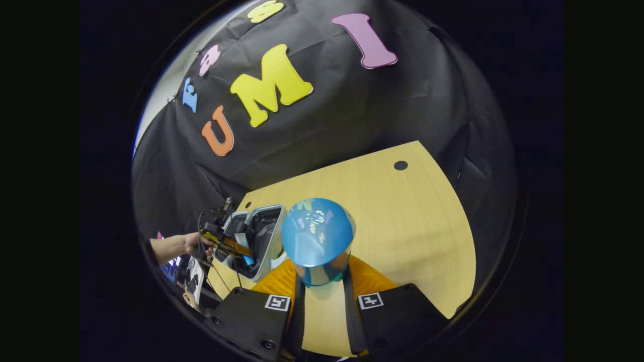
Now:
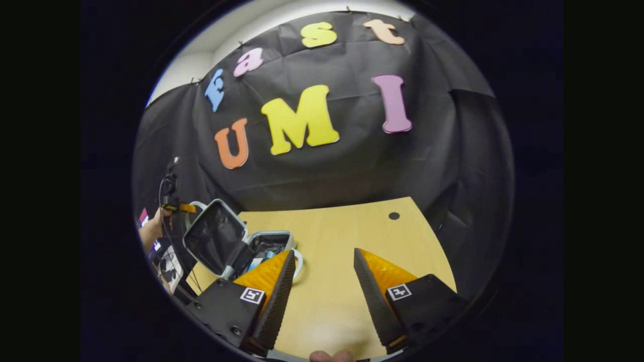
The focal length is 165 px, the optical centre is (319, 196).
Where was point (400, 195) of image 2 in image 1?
[405, 140]
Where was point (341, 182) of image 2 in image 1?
[332, 136]
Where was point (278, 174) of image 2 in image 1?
[265, 143]
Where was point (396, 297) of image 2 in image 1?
on the gripper
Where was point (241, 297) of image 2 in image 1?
on the gripper
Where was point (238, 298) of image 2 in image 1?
on the gripper
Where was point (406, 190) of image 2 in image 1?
[411, 134]
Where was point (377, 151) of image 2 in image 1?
[362, 94]
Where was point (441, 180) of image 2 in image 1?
[450, 119]
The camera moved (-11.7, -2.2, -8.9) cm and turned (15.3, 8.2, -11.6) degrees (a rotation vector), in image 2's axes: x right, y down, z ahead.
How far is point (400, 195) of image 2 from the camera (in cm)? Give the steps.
In image 1: (405, 140)
Lens distortion: too large to triangulate
Estimated depth: about 84.5 cm
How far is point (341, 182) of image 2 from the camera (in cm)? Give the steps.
In image 1: (332, 136)
Lens distortion: too large to triangulate
Estimated depth: about 85.6 cm
